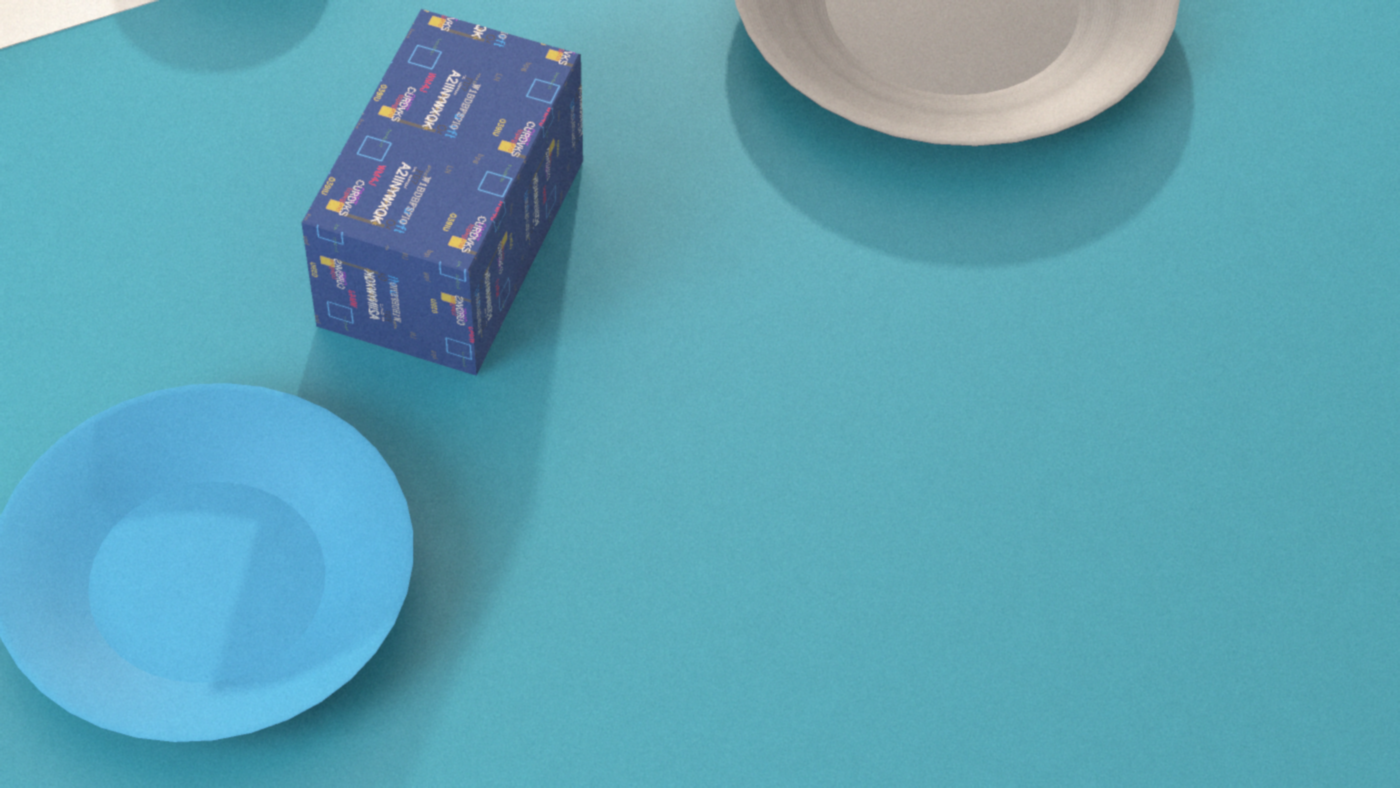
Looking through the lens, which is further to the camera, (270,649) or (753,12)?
(753,12)

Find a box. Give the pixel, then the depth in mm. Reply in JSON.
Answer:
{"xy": [445, 191], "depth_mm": 1252}

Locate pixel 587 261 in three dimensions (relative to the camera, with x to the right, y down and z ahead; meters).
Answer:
(-0.049, -0.058, 1.325)

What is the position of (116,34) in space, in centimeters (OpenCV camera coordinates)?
(-27.0, -16.6, 139.6)

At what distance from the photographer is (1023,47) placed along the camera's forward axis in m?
1.40

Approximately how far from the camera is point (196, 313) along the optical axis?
1.30 meters

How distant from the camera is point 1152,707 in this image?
3.938ft

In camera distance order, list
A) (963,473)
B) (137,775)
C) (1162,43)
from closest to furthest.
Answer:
1. (137,775)
2. (963,473)
3. (1162,43)

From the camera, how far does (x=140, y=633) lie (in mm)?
1207

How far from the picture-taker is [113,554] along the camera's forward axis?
1.23 meters

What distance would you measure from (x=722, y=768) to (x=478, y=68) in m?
0.32

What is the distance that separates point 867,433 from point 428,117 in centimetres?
22.8

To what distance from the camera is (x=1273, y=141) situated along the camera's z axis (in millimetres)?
1371

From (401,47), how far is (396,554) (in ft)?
0.75

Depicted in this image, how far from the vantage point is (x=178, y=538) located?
1.23m

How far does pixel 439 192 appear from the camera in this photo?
1.25m

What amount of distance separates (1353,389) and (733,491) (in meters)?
0.27

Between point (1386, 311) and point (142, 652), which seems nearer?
point (142, 652)
